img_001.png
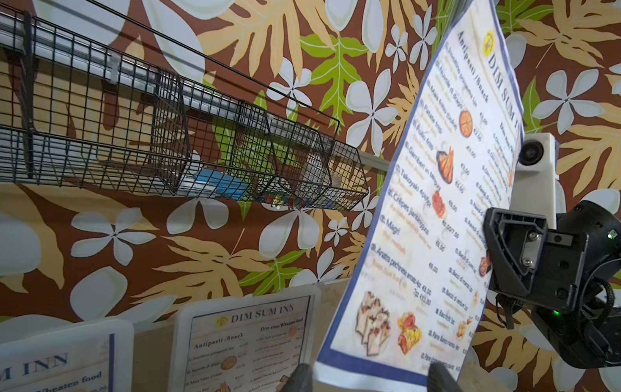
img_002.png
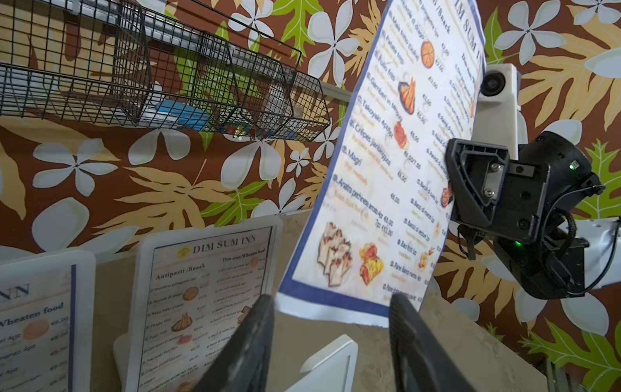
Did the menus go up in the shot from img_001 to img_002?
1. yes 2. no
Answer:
1
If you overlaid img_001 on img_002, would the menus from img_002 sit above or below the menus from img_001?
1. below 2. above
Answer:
2
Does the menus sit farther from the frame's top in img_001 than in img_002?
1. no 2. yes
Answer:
2
